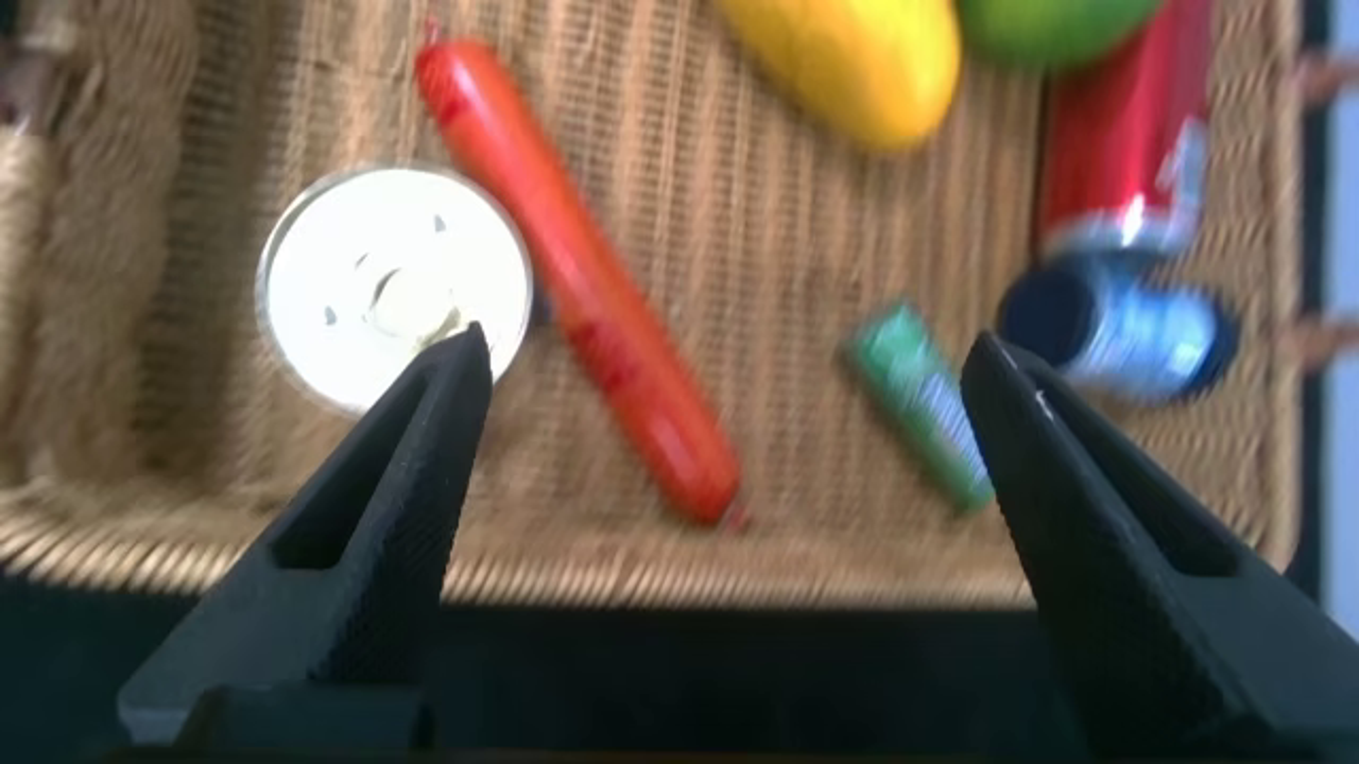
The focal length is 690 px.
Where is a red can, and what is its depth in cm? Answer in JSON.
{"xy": [1124, 128], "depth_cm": 27.1}
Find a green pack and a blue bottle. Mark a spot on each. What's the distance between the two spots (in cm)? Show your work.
Green pack: at (922, 404), depth ~ 25.1 cm
Blue bottle: at (1124, 330), depth ~ 25.8 cm
Offset in the image plane ~ 8.4 cm
Depth offset = 25.8 - 25.1 = 0.7 cm
Straight-line distance = sqrt(offset in the image plane**2 + depth offset**2) = sqrt(8.4**2 + 0.7**2) = 8.4 cm
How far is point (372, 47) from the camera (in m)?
0.214
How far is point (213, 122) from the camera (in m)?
0.198
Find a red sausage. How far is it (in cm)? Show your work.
Pixel: (585, 308)
Opposite edges: (435, 41), (725, 513)
Span in pixels = sqrt((725 - 435)**2 + (513 - 41)**2) = 554 px
True span ~ 17.0 cm
Distance from the camera = focal length * true span / span in pixels = 690 * 17.0 / 554 = 21.2 cm
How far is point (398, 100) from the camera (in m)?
0.216
